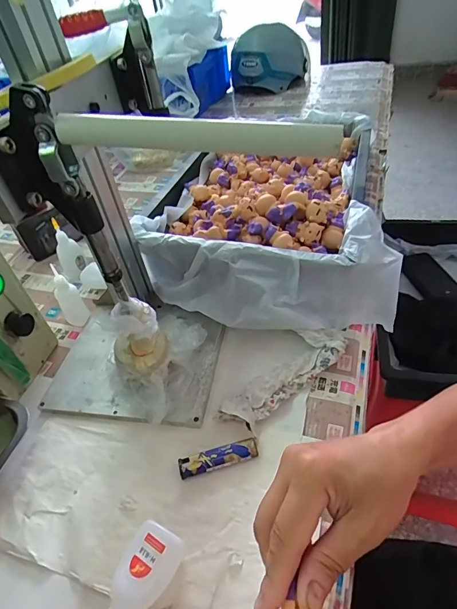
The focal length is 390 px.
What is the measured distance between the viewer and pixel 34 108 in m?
0.26

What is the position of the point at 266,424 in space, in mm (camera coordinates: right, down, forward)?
(40, 129, 415)

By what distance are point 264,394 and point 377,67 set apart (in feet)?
3.93

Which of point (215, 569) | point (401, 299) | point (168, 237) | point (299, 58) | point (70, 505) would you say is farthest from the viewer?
point (299, 58)

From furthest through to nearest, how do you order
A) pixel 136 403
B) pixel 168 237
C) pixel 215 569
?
pixel 168 237 > pixel 136 403 > pixel 215 569

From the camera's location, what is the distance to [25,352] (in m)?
0.49

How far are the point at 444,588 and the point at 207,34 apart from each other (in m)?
1.21

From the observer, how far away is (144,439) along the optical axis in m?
0.42

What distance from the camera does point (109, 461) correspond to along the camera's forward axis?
410 mm

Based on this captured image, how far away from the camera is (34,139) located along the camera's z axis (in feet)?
0.92

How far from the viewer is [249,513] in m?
0.36

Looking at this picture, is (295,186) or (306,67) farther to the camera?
(306,67)

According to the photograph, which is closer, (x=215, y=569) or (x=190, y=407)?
(x=215, y=569)

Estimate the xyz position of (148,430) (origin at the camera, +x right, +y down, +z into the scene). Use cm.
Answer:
(-8.9, 14.1, 43.0)

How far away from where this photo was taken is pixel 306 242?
50.2cm

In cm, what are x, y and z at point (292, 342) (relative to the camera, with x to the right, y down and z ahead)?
(8.0, 4.8, 48.5)

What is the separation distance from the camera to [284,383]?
44.6cm

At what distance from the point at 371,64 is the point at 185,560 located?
135.6cm

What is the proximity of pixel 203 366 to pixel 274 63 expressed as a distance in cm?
106.1

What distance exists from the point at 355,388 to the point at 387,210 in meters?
1.64

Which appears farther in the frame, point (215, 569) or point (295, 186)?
point (295, 186)

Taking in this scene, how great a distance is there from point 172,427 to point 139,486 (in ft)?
0.22

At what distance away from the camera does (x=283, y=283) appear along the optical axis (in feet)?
1.56
